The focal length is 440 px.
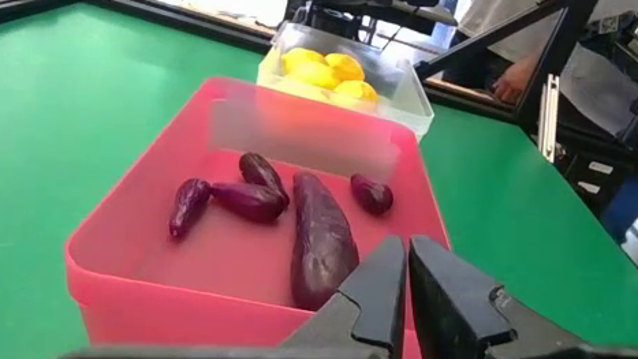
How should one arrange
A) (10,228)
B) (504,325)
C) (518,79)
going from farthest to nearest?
(518,79), (10,228), (504,325)

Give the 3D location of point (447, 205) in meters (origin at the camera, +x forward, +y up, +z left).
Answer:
(0.436, -0.026, -0.130)

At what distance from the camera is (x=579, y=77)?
2.580 ft

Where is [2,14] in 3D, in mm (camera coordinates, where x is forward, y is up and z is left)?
(553, 191, 363)

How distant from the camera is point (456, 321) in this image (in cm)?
6.9

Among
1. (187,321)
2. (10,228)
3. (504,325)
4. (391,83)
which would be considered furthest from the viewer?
(391,83)

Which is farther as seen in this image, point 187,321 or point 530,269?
point 530,269

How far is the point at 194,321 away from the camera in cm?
19.4

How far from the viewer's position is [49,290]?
255 millimetres

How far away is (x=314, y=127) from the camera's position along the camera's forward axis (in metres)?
0.41

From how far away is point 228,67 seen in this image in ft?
2.03

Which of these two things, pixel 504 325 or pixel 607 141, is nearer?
pixel 504 325

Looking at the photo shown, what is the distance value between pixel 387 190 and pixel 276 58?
255 millimetres

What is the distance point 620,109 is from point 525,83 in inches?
8.72

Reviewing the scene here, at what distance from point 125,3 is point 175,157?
49.4cm

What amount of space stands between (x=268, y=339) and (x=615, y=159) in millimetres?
842

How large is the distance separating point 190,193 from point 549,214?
383mm

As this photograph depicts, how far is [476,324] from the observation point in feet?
0.20

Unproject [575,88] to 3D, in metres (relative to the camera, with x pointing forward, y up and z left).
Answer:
(0.794, 0.175, -0.489)

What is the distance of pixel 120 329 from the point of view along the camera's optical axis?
200 mm

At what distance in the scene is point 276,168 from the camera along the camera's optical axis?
419 mm

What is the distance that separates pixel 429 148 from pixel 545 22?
383mm
